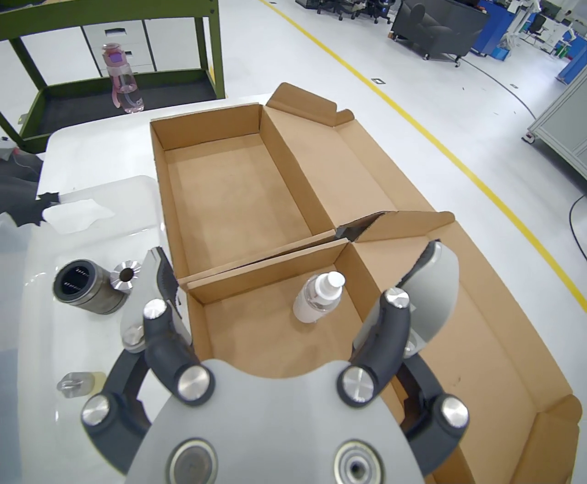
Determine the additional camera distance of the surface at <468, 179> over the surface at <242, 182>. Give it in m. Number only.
1.06
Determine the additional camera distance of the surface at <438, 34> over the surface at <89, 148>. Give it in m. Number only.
2.08
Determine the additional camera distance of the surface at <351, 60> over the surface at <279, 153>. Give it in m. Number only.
1.94
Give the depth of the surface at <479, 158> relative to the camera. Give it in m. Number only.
1.65
